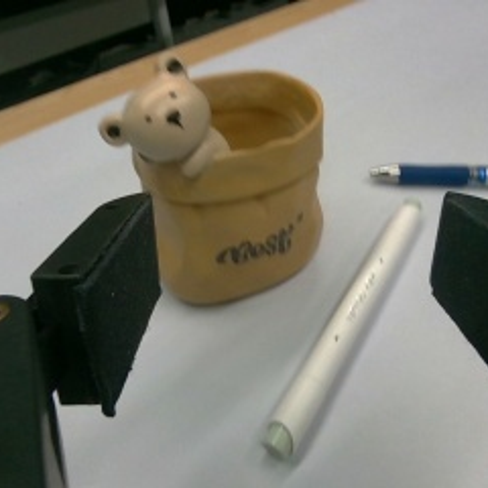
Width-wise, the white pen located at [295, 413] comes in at 0.6 inches.
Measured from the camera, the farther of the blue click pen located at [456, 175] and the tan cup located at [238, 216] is the blue click pen.
